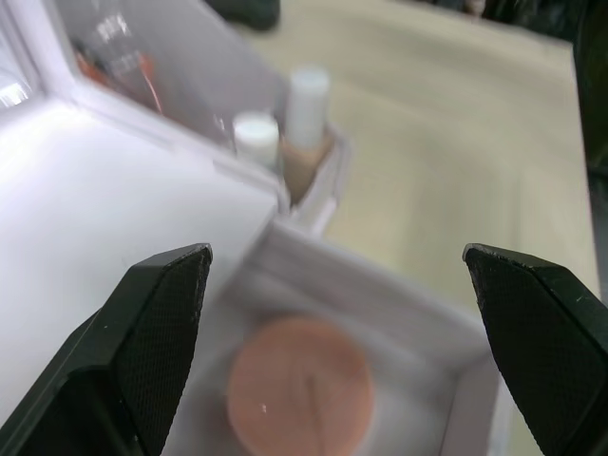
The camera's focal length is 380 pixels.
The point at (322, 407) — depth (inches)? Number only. 5.4
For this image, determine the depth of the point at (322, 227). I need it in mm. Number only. 301
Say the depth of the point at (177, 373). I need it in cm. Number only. 7.7
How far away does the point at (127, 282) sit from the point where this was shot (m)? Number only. 0.072
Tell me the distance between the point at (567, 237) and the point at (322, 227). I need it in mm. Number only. 218
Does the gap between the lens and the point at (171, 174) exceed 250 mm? No
